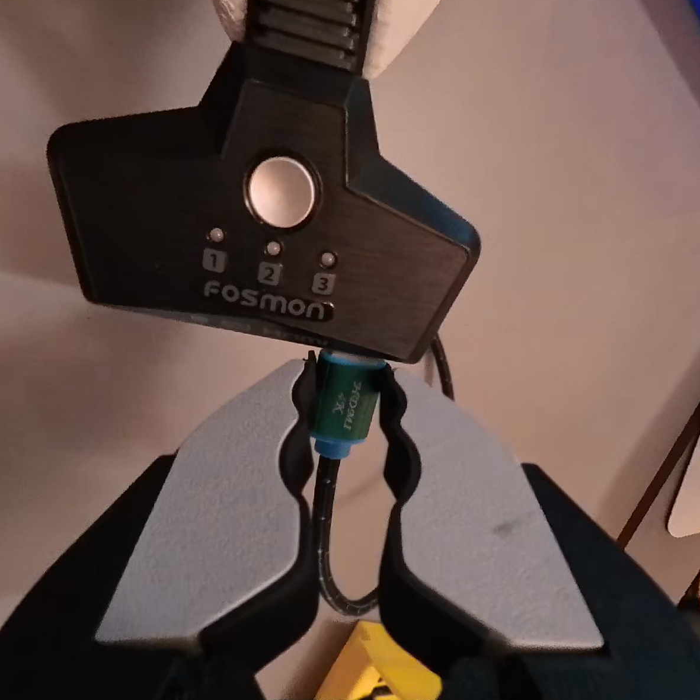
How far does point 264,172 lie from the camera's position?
0.11 meters

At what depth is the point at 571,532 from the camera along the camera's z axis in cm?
7.6

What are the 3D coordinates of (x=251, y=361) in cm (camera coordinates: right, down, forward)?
(-5.5, 0.9, 26.6)

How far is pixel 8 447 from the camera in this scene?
0.23 metres

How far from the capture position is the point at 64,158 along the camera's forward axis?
10.7cm

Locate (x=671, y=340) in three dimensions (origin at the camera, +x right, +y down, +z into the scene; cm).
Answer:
(26.3, -0.3, 39.4)

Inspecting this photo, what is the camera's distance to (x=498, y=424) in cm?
34.7

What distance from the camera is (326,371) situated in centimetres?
13.3

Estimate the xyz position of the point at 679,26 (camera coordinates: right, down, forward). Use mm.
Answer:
(199, -190, 317)

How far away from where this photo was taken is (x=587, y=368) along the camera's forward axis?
36.6cm

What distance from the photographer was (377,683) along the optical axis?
1.063 feet

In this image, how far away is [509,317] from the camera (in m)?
0.33
